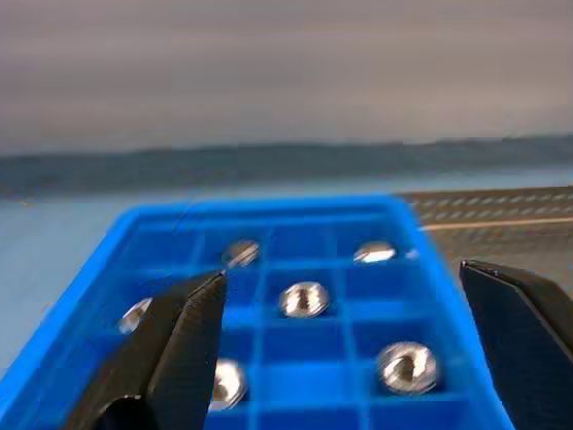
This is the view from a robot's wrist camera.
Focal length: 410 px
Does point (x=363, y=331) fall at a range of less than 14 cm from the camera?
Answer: No.
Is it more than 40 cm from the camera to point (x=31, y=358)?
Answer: No.
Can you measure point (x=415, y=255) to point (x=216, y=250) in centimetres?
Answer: Roughly 14.9 cm in a straight line.
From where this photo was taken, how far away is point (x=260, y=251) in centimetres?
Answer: I'd estimate 31.5 cm.
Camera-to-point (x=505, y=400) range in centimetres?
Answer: Somewhere near 8.0 cm.
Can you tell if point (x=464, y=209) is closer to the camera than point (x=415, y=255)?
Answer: No.
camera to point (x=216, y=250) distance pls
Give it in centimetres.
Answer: 31.7 cm.
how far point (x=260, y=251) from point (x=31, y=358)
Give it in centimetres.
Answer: Approximately 16.2 cm.
